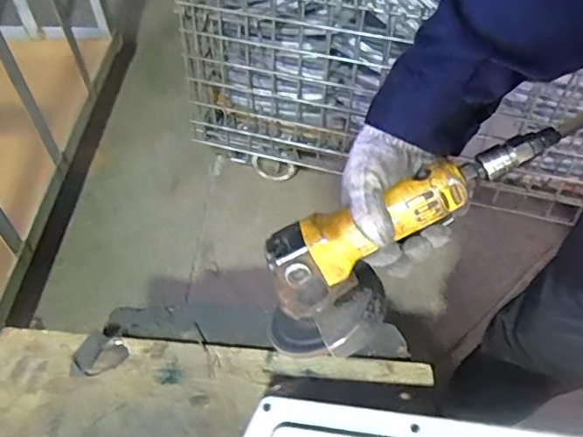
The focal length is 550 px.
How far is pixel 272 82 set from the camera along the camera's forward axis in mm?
1168

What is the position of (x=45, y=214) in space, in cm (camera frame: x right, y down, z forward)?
(-56.4, -0.9, 126.4)

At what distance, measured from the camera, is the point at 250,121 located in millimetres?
1267

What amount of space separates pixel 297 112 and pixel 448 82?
822 mm

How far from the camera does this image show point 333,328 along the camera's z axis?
0.432m

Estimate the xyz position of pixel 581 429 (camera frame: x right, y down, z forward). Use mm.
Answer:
(535, 389, 1013)

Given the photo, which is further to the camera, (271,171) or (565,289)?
(271,171)

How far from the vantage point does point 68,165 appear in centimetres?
137.5

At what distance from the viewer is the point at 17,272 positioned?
115.6 cm

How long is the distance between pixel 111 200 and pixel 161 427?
3.069 feet

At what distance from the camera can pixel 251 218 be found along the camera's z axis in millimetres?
1351

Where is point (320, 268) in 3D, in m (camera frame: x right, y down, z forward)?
(0.022, 0.039, 0.428)

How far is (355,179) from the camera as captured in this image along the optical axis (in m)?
0.417

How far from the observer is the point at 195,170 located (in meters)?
1.496

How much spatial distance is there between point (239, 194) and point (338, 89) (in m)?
0.414

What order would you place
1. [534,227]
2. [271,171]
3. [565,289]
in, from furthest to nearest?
1. [271,171]
2. [534,227]
3. [565,289]

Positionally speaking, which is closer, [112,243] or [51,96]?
[112,243]

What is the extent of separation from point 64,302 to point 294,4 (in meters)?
0.793

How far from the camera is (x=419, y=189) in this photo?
418mm

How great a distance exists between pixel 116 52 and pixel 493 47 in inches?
58.71

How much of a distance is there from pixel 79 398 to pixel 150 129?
42.19 inches

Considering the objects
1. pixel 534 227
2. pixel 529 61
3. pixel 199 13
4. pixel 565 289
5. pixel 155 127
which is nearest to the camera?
pixel 529 61
